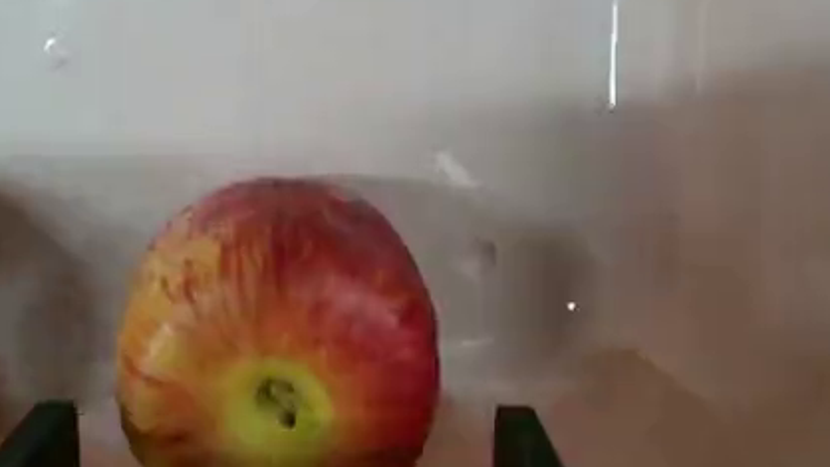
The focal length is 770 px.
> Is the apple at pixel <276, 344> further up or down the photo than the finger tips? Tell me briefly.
In the photo, the apple at pixel <276, 344> appears further up.
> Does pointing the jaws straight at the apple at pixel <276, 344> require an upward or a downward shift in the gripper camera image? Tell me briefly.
Go up.
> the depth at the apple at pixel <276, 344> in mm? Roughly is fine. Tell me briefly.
Its depth is about 135 mm.
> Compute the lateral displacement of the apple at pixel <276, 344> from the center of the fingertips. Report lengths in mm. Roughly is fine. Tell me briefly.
Probably 1 mm left.
